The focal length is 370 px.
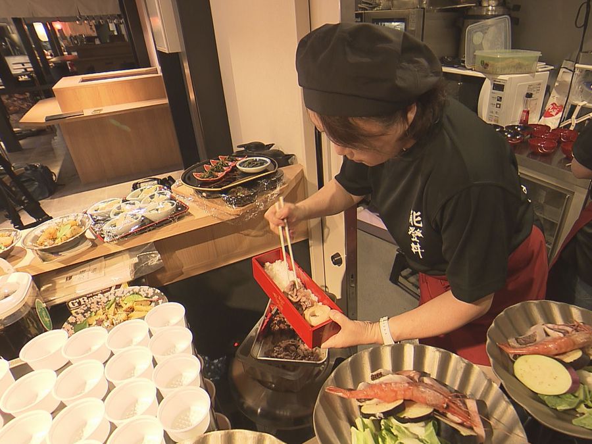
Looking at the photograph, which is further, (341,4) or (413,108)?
(341,4)

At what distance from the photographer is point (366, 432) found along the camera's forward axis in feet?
2.19

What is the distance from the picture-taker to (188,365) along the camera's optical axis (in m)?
0.98

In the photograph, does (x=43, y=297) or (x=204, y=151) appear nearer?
(x=43, y=297)

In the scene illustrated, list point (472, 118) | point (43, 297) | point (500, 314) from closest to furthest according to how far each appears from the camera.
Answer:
point (500, 314)
point (472, 118)
point (43, 297)

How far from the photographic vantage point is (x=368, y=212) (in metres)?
4.14

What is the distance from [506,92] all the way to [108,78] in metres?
4.92

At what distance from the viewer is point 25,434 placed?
88cm

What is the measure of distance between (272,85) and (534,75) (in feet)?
7.36

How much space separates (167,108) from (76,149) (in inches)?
49.5

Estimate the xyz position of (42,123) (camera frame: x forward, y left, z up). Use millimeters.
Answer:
(4618, 2911, 1137)

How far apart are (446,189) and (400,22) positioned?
311cm

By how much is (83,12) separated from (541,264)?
7132 mm

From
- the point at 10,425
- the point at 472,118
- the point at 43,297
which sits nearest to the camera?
the point at 10,425

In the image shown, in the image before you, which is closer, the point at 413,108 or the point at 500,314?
the point at 500,314

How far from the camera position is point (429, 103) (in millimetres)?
938

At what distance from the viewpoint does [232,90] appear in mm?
2773

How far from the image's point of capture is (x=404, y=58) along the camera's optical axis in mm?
850

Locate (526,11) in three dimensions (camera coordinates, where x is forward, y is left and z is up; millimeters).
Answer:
(3331, -2192, 2001)

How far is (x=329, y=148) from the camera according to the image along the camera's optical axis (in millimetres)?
1999

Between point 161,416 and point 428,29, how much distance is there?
388 cm

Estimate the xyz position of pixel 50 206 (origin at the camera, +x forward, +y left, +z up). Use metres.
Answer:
(4.74, 2.89, 0.19)

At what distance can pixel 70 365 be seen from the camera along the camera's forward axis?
41.0 inches
